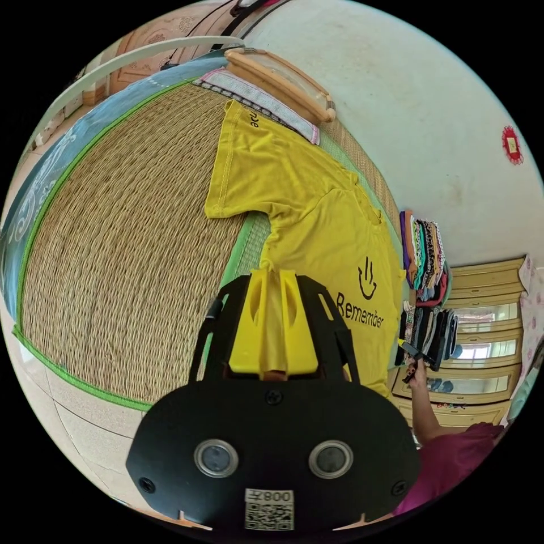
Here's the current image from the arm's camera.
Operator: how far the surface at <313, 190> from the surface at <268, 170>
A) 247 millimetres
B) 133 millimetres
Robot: B) 133 millimetres
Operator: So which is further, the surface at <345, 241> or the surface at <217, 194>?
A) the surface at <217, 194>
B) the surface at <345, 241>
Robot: B) the surface at <345, 241>
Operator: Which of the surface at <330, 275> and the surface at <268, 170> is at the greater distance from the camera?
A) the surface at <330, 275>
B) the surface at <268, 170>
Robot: A) the surface at <330, 275>
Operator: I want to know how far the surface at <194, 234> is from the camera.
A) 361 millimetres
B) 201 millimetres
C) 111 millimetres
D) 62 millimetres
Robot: B) 201 millimetres
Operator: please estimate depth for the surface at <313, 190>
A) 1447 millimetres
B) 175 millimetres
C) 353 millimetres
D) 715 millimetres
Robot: C) 353 millimetres
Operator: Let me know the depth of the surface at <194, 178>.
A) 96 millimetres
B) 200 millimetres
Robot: B) 200 millimetres
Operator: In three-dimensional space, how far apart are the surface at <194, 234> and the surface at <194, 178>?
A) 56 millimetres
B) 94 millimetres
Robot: B) 94 millimetres
